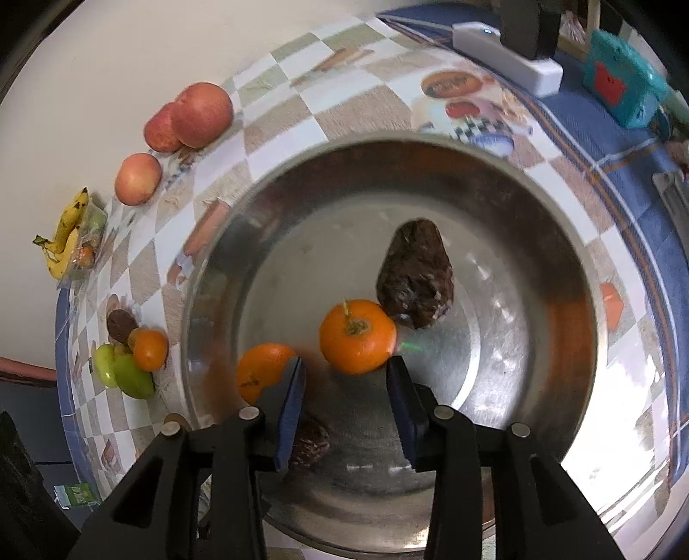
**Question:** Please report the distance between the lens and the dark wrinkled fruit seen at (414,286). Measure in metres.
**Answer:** 0.107m

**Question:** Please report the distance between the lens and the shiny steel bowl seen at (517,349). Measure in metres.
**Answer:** 0.113m

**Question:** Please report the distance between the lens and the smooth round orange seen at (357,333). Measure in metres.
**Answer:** 0.112m

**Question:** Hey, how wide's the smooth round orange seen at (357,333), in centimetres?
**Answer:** 3.3cm

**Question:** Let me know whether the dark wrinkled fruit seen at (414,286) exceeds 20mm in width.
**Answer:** yes

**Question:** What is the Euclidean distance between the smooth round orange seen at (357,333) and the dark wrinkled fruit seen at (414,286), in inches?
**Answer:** 1.2in

